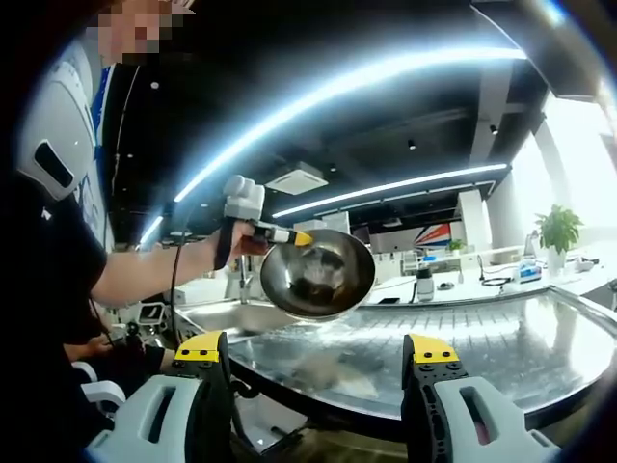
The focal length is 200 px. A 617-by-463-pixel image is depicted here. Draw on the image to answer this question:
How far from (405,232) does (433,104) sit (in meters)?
3.730

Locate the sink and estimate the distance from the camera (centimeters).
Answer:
(227,317), 73.3 centimeters

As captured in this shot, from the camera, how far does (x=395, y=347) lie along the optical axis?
0.926 feet

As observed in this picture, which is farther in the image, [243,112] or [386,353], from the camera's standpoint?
[243,112]

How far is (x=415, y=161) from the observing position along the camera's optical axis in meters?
3.434

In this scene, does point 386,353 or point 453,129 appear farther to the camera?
point 453,129

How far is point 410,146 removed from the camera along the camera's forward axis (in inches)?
116.54

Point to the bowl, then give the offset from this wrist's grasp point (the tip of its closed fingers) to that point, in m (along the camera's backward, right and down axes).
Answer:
[319, 276], offset (-0.261, -0.005, 0.022)

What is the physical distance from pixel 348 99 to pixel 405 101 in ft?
2.474

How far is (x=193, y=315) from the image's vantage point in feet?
2.040

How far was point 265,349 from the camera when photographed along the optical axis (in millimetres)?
319

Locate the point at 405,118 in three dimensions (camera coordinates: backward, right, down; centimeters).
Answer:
(-232.9, 124.8, -165.1)

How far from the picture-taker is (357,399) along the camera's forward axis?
6.10 inches

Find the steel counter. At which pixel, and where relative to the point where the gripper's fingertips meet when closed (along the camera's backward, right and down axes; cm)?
[472, 338], offset (-10.4, 24.6, 11.3)

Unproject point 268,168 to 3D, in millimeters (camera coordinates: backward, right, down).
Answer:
(-3388, -837, -1186)

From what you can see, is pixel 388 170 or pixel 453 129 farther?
pixel 388 170

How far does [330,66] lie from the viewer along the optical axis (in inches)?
60.46

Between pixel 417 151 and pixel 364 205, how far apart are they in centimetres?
229.5

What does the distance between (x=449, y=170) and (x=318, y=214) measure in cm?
342.3

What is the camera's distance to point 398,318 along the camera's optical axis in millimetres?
427
